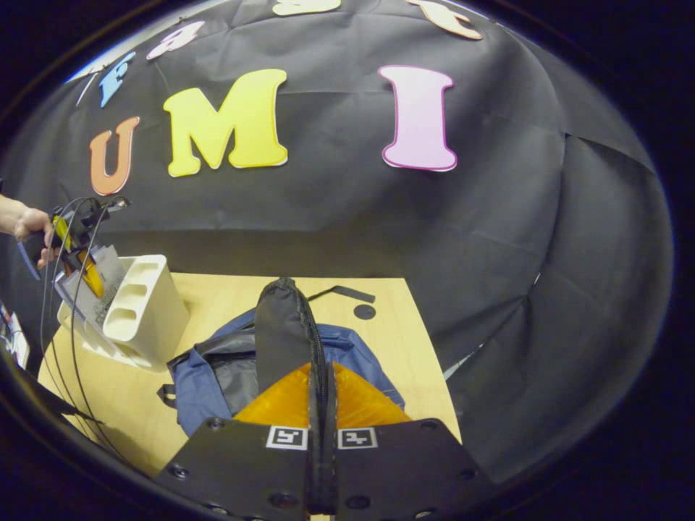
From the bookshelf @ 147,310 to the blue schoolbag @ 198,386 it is 19.9 cm.
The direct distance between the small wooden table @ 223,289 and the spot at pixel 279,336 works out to 56.7 cm.
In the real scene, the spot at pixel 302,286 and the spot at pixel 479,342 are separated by 68.3 cm, point to point.
